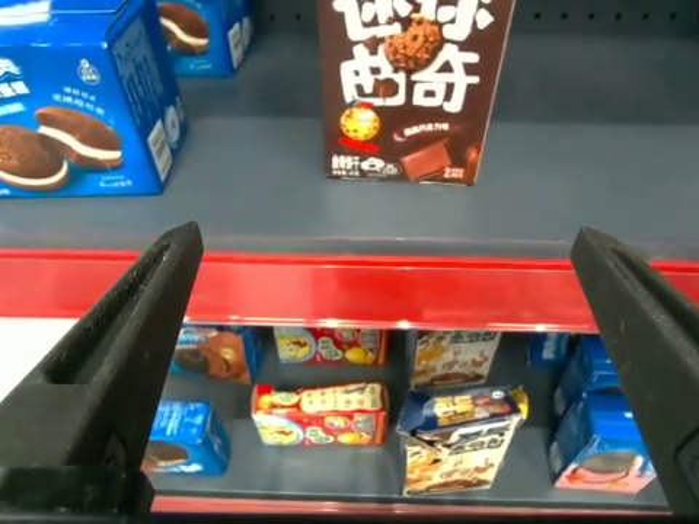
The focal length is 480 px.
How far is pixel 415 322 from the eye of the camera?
0.254 metres

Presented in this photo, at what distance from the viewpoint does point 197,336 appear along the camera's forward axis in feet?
1.916

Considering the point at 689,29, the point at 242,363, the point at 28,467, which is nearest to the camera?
the point at 28,467

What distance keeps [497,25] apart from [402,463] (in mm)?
438

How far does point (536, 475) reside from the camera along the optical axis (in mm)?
545

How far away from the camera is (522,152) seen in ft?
0.988

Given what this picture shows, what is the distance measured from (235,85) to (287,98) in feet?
0.158

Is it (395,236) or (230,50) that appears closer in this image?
(395,236)

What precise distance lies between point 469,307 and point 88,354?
198 millimetres

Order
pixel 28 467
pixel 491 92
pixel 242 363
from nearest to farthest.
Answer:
pixel 28 467 → pixel 491 92 → pixel 242 363

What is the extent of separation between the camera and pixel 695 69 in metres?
0.381

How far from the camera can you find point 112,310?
0.309ft

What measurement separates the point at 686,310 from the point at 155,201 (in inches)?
10.04

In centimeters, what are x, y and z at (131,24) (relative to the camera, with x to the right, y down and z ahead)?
(-11.0, -12.0, 24.0)

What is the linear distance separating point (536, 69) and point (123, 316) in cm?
38.4

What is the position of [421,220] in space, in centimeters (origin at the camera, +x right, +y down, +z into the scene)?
(3.9, -2.2, 25.6)

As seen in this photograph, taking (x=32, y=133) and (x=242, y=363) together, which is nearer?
(x=32, y=133)

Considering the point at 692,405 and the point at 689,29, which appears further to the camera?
the point at 689,29

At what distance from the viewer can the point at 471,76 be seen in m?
0.235

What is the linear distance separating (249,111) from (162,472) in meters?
0.425

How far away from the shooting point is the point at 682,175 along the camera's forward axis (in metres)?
0.283

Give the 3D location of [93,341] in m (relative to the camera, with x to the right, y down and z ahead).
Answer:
(-0.047, 0.015, 0.088)

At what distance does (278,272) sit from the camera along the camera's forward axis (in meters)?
0.247
